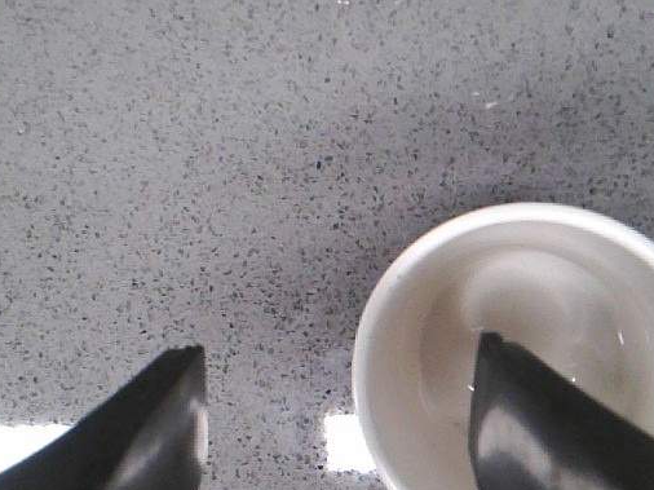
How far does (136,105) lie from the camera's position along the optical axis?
0.303 m

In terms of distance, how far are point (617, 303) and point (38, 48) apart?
0.957 ft

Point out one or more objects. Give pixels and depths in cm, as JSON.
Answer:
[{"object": "white cylindrical mug", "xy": [568, 294], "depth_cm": 24.5}]

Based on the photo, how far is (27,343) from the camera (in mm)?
307

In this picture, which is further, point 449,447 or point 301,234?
point 301,234

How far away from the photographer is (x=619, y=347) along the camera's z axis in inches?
9.37

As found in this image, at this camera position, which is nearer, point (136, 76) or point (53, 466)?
point (53, 466)

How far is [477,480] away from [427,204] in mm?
162

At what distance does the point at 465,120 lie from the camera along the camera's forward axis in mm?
263

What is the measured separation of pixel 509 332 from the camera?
0.818ft

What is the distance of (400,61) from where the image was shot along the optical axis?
27.3 cm

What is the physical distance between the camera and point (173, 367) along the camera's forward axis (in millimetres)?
106

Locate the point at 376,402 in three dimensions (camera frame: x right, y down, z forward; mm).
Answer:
(14, 45, 182)

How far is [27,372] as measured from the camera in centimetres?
30.5

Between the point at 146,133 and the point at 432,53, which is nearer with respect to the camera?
the point at 432,53

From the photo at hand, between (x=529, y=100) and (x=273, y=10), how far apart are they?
4.79 inches

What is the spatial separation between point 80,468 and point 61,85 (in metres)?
0.280

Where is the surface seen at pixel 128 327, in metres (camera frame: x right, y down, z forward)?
(-0.091, 0.038, 0.294)
